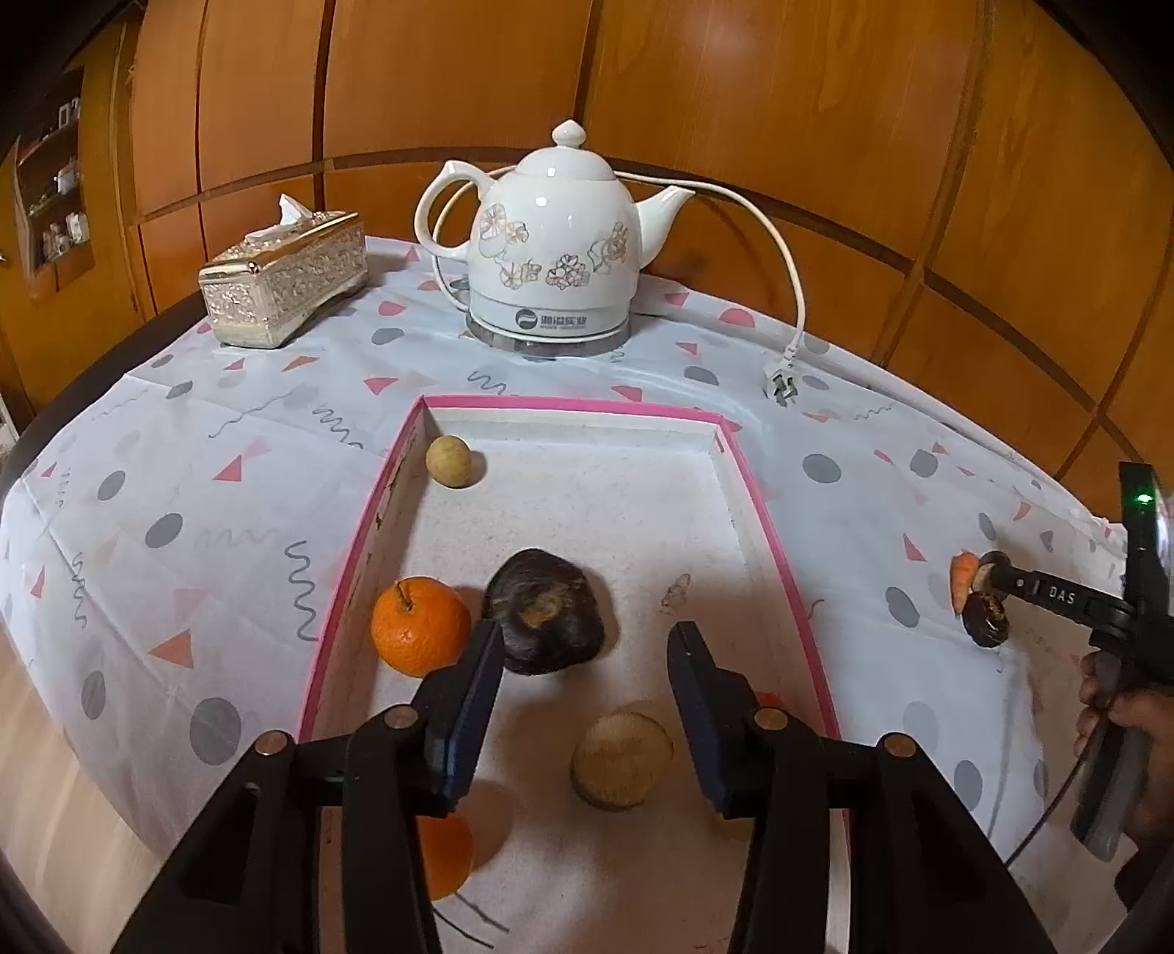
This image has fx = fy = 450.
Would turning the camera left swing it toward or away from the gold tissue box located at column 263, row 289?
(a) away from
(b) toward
b

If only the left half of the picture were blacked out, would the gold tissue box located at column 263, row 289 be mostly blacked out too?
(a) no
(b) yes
b

